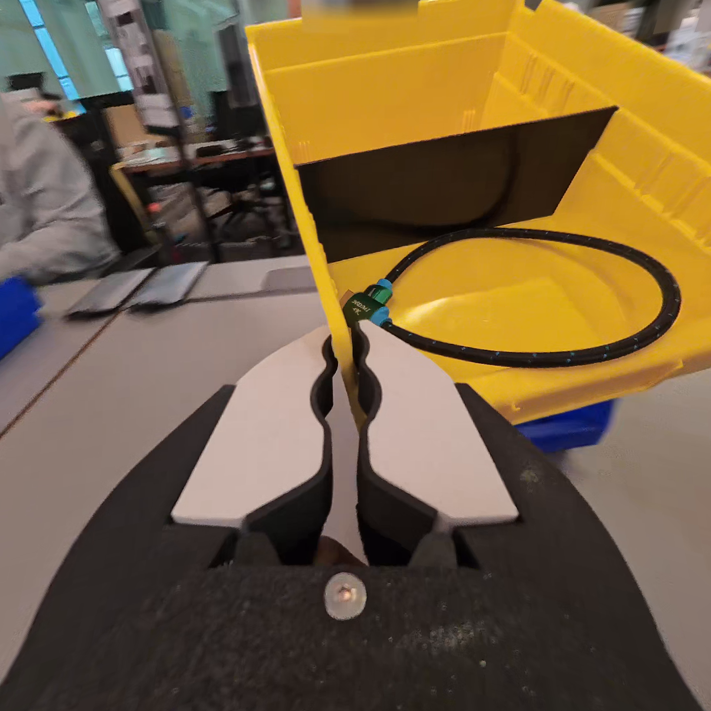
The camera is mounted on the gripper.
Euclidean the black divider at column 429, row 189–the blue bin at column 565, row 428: 24 cm
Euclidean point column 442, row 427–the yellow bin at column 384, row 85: 31 cm
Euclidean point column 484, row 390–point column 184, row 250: 311 cm
